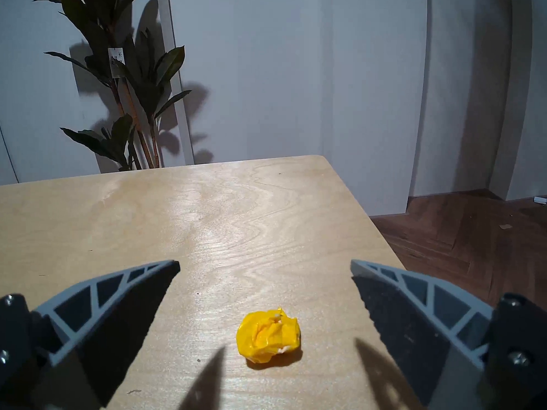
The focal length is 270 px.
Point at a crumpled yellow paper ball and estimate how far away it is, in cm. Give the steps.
Location: (269, 336)
Endpoints: (236, 342), (300, 330)
Size in the image = √((300 − 236)² + (342 − 330)²) = 65 px
Real size ≈ 3.6 cm
Depth = focal length × real size / size in the image = 270 × 3.6 / 65 = 15.0 cm
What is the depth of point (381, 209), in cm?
162.9
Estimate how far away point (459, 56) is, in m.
1.44
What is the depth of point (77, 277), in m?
0.22
